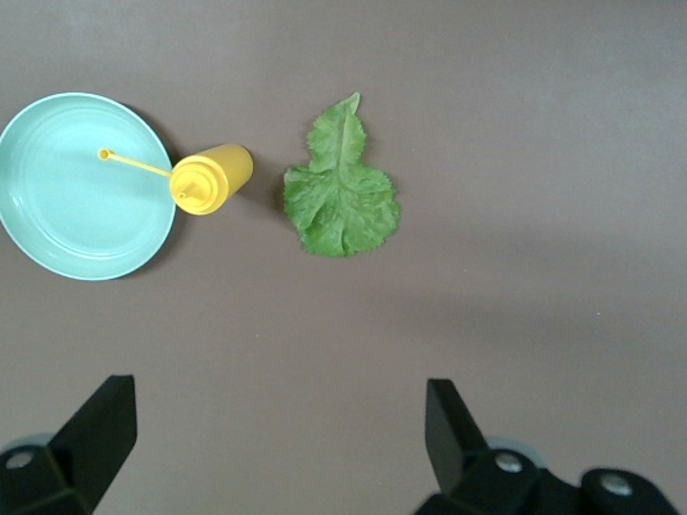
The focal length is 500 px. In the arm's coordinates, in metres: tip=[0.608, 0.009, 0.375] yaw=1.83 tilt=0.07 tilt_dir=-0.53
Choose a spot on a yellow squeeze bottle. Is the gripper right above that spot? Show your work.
Yellow squeeze bottle: at (212, 177)
Where the gripper would land: (321, 208)
Gap right in the image ≈ -0.079 m
Gap up in the image ≈ 0.047 m
Image right, in the arm's axes = (cos(yaw), sin(yaw)) = (cos(1.83), sin(1.83)) = (-0.256, 0.967)
Image up, in the arm's axes = (-sin(yaw), cos(yaw)) = (-0.967, -0.256)
Move = gap right × image right + gap up × image up = -0.079 × (-0.256, 0.967) + 0.047 × (-0.967, -0.256) = (-0.025, -0.088) m
New position = tip + move = (0.608, 0.009) + (-0.025, -0.088) = (0.583, -0.079) m
Distance to move = √((-0.025)² + (-0.088)²) = 0.091 m
Lined up (within 0.02 m)? 0.091 ≥ 0.02, so no
